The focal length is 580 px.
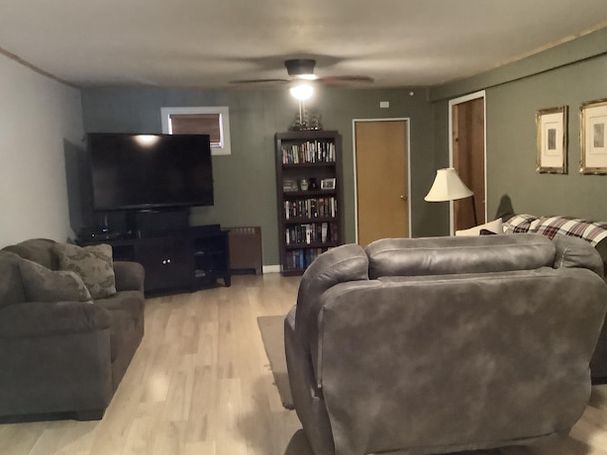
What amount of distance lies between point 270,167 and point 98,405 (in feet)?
14.6

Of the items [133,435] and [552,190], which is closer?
[133,435]

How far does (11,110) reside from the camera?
4.48 metres

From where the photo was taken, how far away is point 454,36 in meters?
4.28

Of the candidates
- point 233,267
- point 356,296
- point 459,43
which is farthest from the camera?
point 233,267

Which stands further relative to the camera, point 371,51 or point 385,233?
point 385,233

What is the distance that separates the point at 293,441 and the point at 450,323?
3.73 ft

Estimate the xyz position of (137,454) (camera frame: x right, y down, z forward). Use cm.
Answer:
(-82, 113, 286)

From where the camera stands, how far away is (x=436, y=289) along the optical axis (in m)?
2.26

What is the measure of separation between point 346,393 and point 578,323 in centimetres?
101

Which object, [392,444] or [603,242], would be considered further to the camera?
[603,242]

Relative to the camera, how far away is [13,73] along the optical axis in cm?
455

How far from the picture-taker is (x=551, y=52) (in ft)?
15.7

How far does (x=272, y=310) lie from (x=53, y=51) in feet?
9.55

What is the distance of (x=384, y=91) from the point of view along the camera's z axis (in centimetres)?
741

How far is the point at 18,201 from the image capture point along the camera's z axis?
449 centimetres

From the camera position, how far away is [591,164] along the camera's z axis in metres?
4.40

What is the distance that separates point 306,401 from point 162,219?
13.6ft

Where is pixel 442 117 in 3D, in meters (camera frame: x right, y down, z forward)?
(1.76, -1.40, 7.31)

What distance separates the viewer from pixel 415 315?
2.27 m

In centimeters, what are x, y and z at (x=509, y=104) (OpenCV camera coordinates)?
(203, -122, 568)

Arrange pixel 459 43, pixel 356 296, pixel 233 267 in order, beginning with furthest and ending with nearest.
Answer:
pixel 233 267
pixel 459 43
pixel 356 296

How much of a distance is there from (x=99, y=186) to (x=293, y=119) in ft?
8.23
